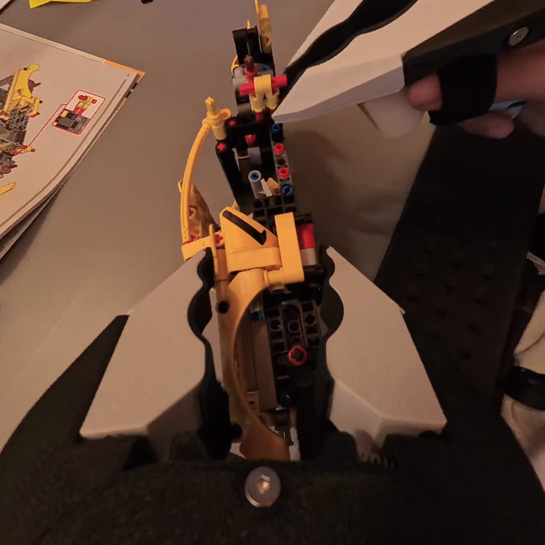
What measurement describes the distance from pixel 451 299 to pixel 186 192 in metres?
0.200

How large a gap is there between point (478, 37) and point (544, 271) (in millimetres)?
379

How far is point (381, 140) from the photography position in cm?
29.3

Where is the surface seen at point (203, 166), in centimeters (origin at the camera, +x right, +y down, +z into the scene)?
(-6.4, -9.8, 28.1)

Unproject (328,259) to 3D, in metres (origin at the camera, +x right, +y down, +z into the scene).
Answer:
(0.023, -0.005, 0.123)

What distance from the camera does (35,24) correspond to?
336 mm

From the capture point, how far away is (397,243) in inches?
9.53

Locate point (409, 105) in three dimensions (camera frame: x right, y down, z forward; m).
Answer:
(0.070, -0.086, 0.155)

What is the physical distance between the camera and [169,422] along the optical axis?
6.4 centimetres

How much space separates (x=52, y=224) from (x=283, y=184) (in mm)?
221

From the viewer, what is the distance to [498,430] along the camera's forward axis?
0.062m

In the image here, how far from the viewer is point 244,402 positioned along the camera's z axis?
107 mm

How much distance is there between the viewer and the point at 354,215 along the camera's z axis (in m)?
0.267

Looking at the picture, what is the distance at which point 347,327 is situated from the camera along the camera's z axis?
0.088 m

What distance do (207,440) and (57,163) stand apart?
0.946 ft

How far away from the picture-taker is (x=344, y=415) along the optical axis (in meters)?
0.070

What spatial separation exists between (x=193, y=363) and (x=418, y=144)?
308 mm

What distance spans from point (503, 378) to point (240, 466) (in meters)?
0.246
